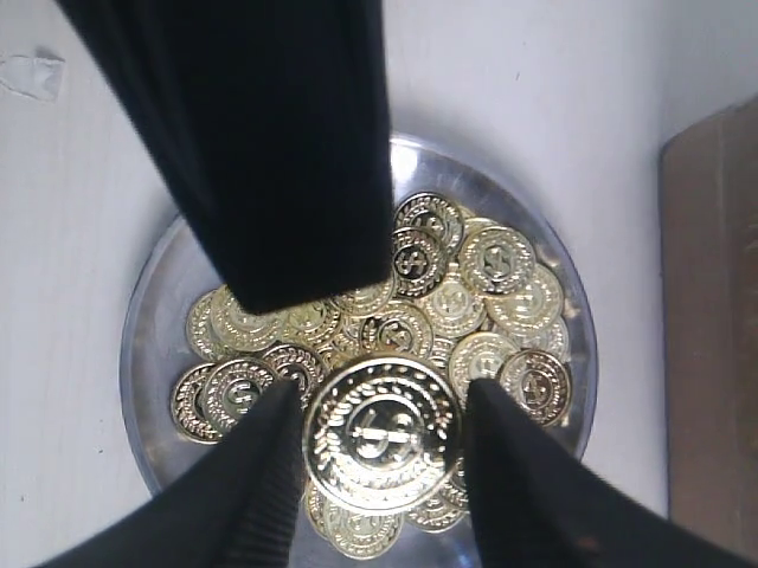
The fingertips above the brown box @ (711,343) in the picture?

no

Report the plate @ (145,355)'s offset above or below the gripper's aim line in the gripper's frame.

51 millimetres down

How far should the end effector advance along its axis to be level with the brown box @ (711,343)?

106 millimetres

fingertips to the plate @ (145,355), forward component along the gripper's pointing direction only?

119 millimetres

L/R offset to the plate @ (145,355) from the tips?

98 millimetres to the left

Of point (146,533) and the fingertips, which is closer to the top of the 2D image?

the fingertips

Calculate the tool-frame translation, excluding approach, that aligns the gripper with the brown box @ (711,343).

133 millimetres to the right, then 40 millimetres down

